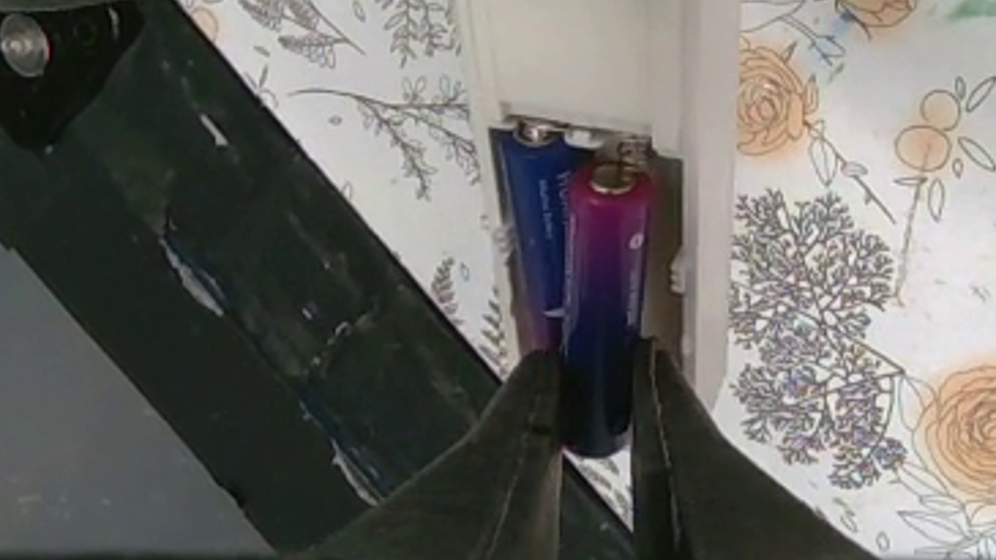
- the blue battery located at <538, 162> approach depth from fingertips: 0.8 cm.
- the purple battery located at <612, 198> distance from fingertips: 3.4 cm.
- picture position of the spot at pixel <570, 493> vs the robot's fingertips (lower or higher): Lower.
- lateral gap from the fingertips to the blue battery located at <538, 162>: 0.7 cm left.
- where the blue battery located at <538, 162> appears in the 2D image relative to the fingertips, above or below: Above.
